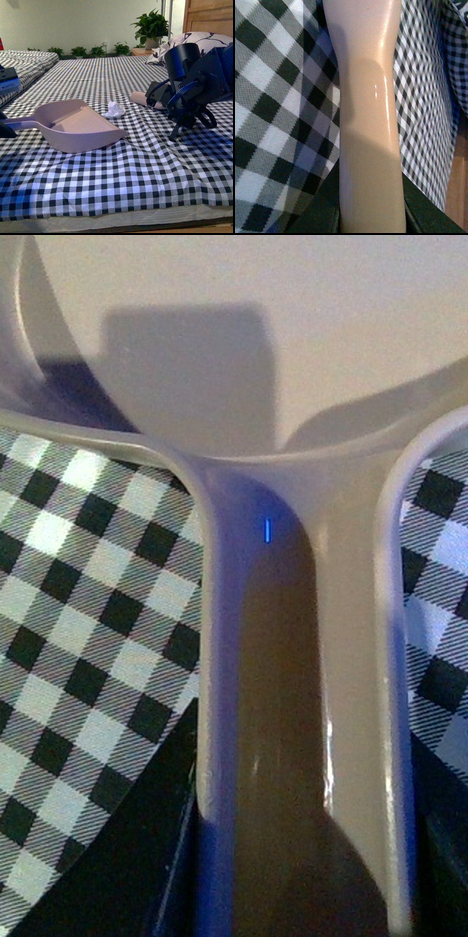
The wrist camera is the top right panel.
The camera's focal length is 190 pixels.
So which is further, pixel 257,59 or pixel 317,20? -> Pixel 317,20 sits farther back.
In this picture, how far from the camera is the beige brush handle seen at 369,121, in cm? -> About 7.1 centimetres.
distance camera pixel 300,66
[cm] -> 10.1 centimetres, roughly.
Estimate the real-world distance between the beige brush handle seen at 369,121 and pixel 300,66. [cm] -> Close to 5.3 centimetres.
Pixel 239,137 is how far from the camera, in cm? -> Approximately 7.5 centimetres.
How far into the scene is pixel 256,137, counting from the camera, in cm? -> The depth is 8.1 centimetres.
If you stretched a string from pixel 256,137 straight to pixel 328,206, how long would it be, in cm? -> Close to 4.3 centimetres.
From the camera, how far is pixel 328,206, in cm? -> It's 6.4 centimetres away.
